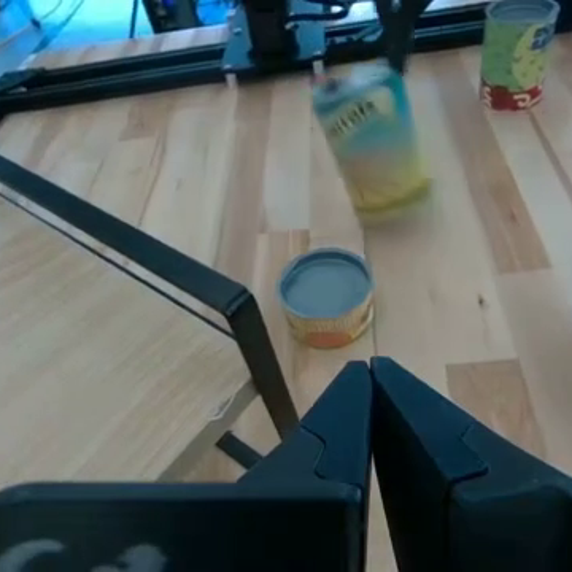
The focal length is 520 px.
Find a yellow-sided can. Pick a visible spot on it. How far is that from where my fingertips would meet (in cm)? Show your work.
Where the fingertips would meet: pixel (365, 381), depth ~ 11.0 cm
Yellow-sided can: pixel (361, 102), depth ~ 34.6 cm
Forward = object depth - fingertip depth = 34.6 - 11.0 = 23.6 cm
Right of the fingertips ~ 1.9 cm
Down from the fingertips ~ -14.6 cm
Straight-line distance = sqrt(forward**2 + right**2 + down**2) = sqrt(23.6**2 + 1.9**2 + (-14.6)**2) = 27.8 cm
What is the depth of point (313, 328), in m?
0.33
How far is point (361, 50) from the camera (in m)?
0.61
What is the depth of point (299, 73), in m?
0.62
